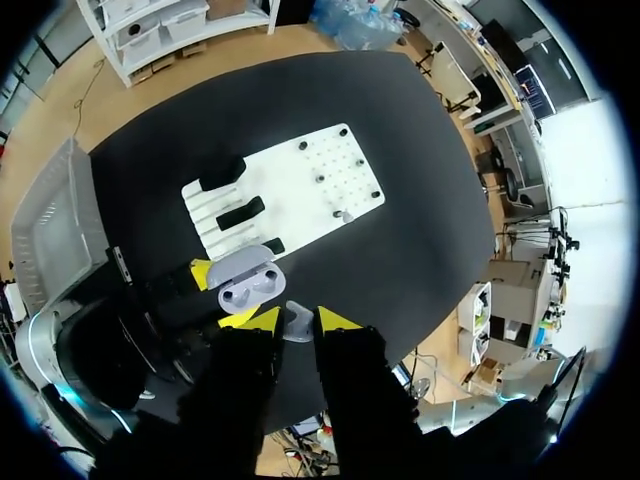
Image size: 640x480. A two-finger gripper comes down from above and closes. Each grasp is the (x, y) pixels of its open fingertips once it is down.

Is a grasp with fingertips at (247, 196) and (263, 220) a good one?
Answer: Yes

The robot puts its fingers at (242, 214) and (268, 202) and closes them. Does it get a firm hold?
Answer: No

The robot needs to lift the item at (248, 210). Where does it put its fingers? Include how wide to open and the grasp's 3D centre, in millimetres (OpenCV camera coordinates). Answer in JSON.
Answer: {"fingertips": [[234, 202], [247, 229]], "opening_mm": 42, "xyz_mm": [-91, -24, 282]}

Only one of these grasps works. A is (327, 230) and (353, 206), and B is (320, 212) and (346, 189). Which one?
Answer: A

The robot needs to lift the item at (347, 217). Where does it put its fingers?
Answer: [[332, 225], [346, 209]]

